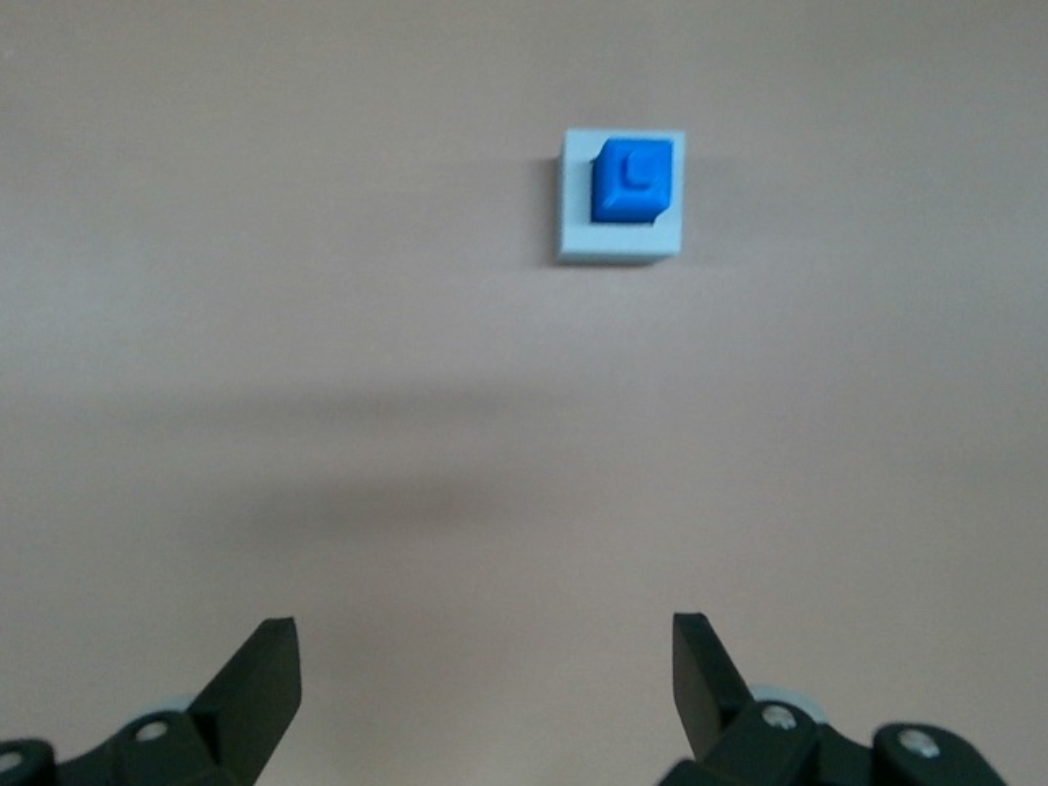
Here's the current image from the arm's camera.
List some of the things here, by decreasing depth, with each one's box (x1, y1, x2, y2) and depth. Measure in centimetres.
light blue square block: [558, 129, 686, 265]; 48.4 cm
blue block: [591, 138, 673, 224]; 42.4 cm

